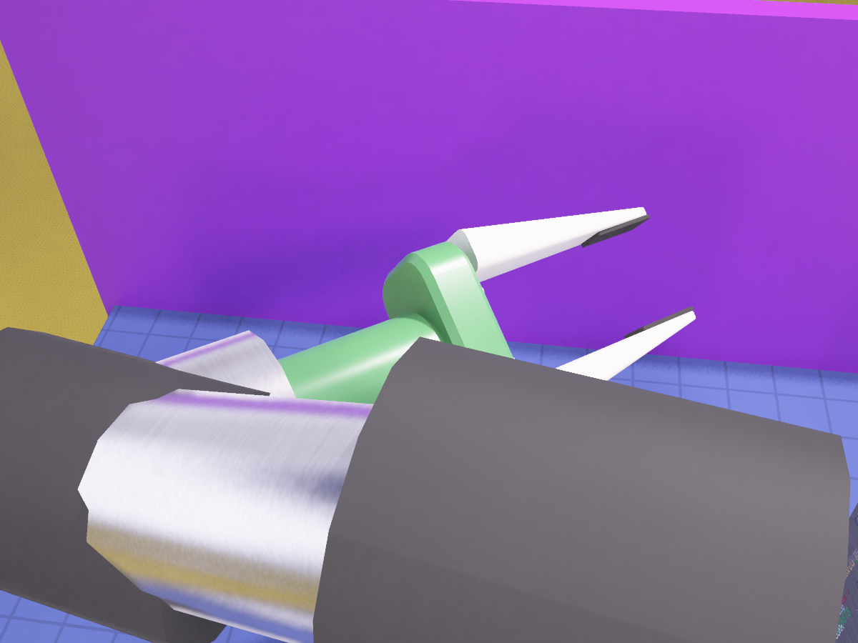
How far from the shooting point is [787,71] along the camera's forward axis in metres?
0.615

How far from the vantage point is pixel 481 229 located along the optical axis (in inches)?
16.68

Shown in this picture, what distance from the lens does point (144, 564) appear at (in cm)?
29.0

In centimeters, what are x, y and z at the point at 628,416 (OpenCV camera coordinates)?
(4.7, 2.2, 21.7)

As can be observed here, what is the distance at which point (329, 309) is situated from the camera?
2.781 ft

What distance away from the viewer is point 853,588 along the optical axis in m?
0.514

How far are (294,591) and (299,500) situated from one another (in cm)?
2.4

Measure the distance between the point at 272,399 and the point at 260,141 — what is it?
46.0 cm

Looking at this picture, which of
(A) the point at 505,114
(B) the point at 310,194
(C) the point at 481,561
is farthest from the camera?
(B) the point at 310,194

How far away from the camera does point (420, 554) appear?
20.2 centimetres

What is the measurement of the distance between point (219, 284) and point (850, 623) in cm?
57.5

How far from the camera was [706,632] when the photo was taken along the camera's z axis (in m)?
0.188

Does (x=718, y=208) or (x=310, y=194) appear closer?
(x=718, y=208)

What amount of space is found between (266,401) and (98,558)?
0.077m

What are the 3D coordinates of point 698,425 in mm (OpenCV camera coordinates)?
(63, 24, 217)

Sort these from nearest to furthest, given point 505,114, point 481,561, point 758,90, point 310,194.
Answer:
1. point 481,561
2. point 758,90
3. point 505,114
4. point 310,194

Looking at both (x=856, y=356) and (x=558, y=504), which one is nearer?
(x=558, y=504)

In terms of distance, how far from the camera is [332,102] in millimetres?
685

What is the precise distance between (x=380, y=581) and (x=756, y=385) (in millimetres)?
664

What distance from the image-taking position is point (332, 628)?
21.0cm

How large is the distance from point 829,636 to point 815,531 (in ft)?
0.069

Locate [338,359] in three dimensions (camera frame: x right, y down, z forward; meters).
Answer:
(-0.037, 0.016, 0.382)
